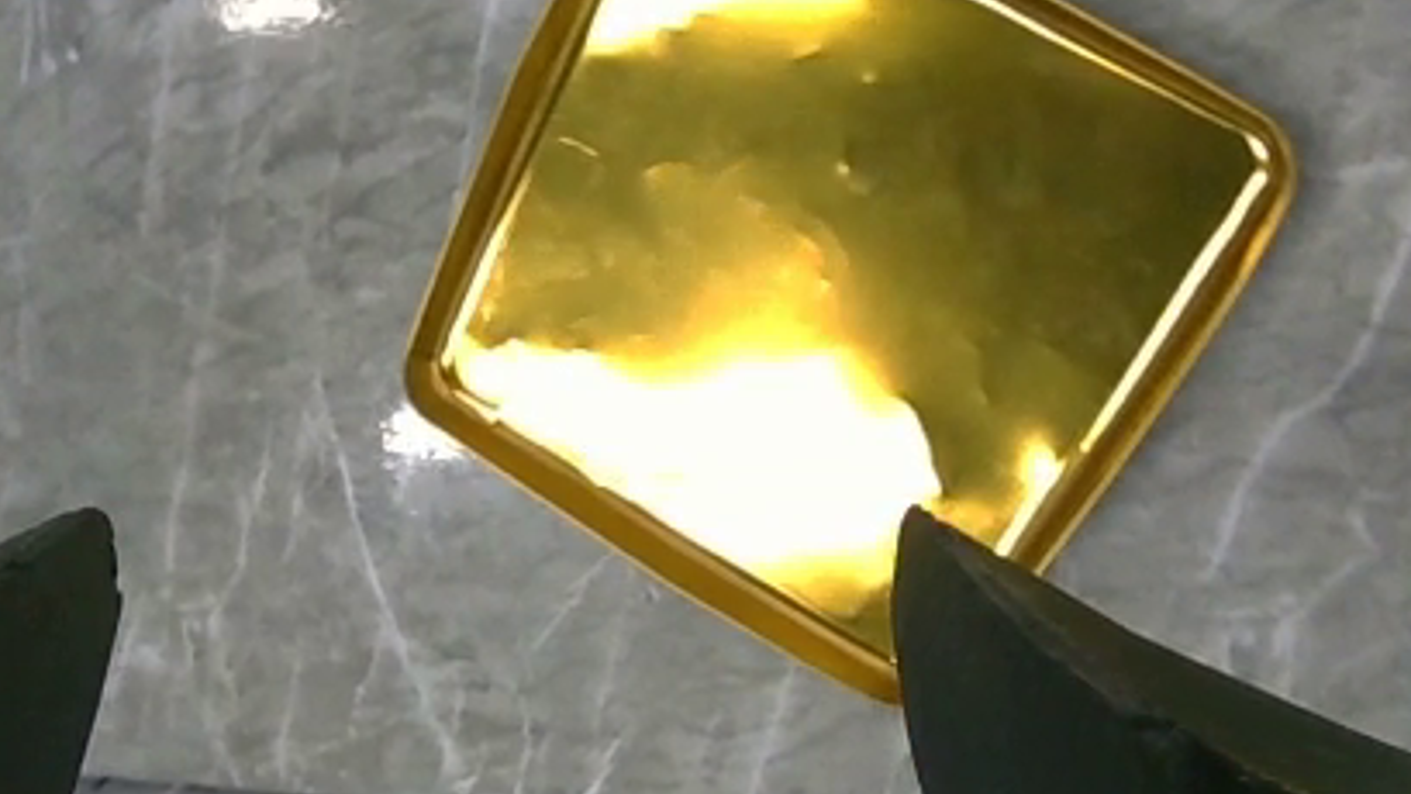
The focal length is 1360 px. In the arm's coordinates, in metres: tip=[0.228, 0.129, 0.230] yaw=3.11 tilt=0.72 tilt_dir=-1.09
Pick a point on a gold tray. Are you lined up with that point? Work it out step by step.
Gold tray: pixel (843, 233)
Going straight down, the gripper lands at: (877, 250)
Error right in the image ≈ -0.008 m
Error up in the image ≈ 0.004 m
Image right, in the arm's axes = (cos(yaw), sin(yaw)) = (cos(3.11), sin(3.11)) = (-1.000, 0.032)
Image up, in the arm's axes = (-sin(yaw), cos(yaw)) = (-0.032, -1.000)
Move = error right × image right + error up × image up = -0.008 × (-1.000, 0.032) + 0.004 × (-0.032, -1.000) = (0.008, -0.004) m
New position = tip + move = (0.228, 0.129) + (0.008, -0.004) = (0.236, 0.125) m
Distance to move = √(0.008² + (-0.004)²) = 0.009 m
Lined up (within 0.02 m)? 0.009 < 0.02, so yes
